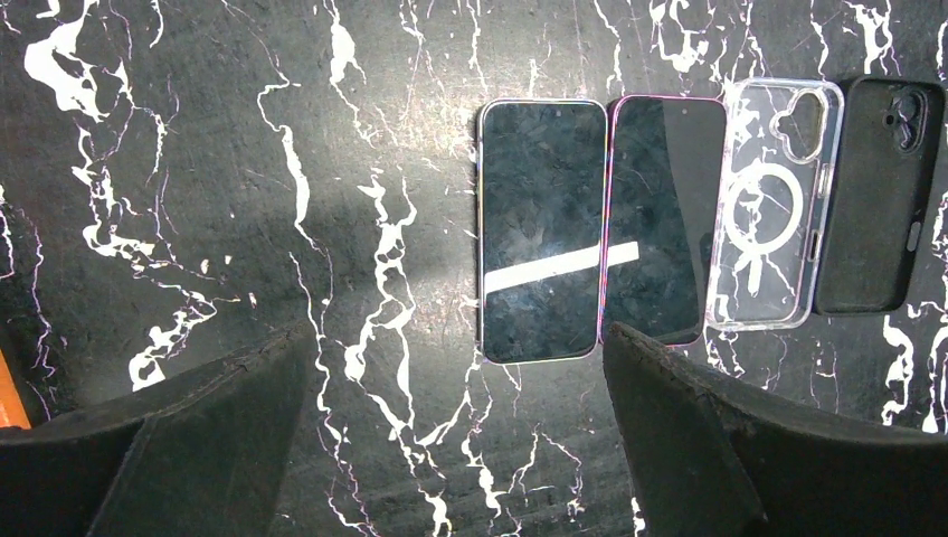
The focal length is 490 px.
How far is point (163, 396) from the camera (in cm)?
8.7
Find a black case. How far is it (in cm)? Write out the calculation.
Position in the image: (883, 168)
Edge pixels: (863, 313), (897, 79)
Apparent span = sqrt((897 - 863)^2 + (313 - 79)^2) = 236 px
Actual span: about 15.1 cm
Distance = focal length * actual span / apparent span = 490 * 15.1 / 236 = 31.4 cm
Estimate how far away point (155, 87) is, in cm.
22.6
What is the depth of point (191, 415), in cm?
8.3
